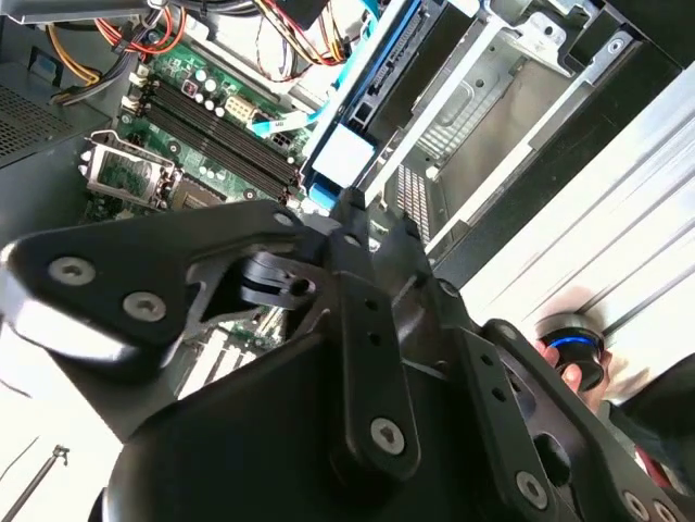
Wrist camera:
Prompt: Of the two, the point at 595,257 and the point at 199,325, which one is farther back?
Response: The point at 595,257

Prompt: Estimate depth: the point at 125,257.
Response: 7.7 cm

Prompt: How far is the point at 35,372 from the point at 232,228?
Response: 4.7 cm

Prompt: Which one is closer up, the point at 35,372 or the point at 232,228?
Response: The point at 35,372

Prompt: What's the depth of the point at 417,257 in this frame?
Response: 13.5 cm

Prompt: How far is it from the point at 417,257 over to the point at 199,325?
Response: 6.9 cm

